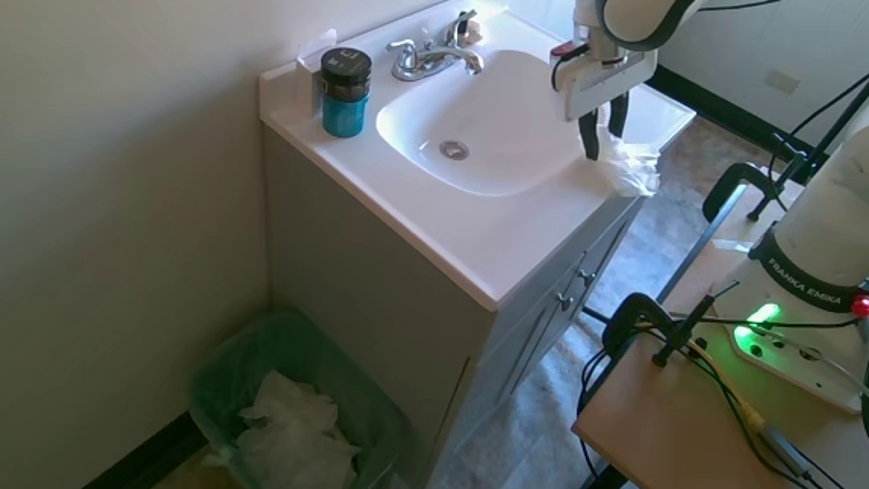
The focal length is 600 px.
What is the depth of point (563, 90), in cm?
81.2
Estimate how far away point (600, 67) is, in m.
0.831
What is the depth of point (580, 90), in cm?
82.9
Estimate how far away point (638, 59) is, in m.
0.877
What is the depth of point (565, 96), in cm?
81.4
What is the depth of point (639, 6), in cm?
65.4
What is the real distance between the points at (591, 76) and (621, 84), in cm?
7.2
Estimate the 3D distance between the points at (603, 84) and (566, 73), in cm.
7.3
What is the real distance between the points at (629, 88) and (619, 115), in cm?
4.6
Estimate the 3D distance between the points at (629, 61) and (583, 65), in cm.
9.5
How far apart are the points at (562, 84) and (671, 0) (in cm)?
19.9
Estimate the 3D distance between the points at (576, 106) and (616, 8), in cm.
18.8
